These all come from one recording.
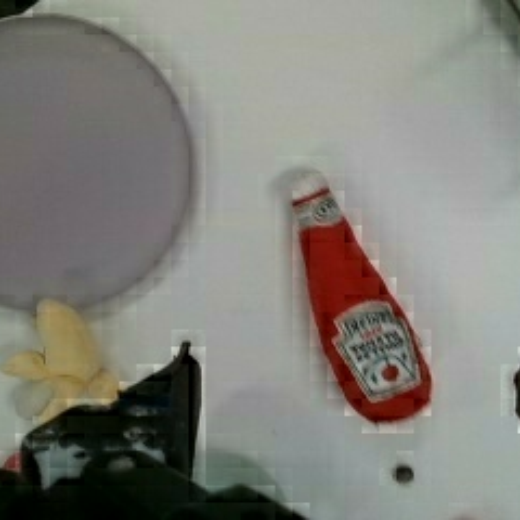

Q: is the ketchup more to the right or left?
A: right
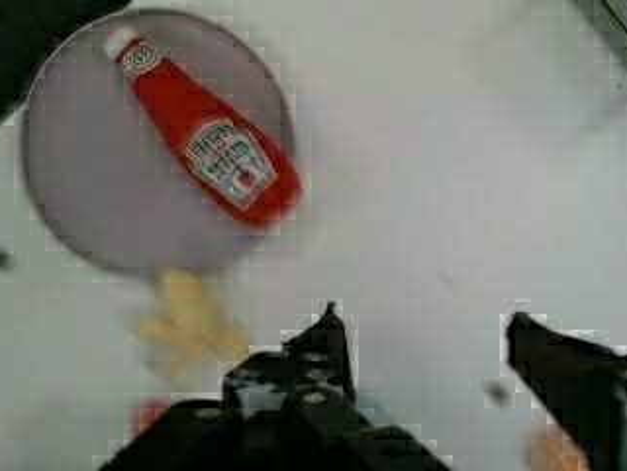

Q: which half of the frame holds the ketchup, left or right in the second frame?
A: left
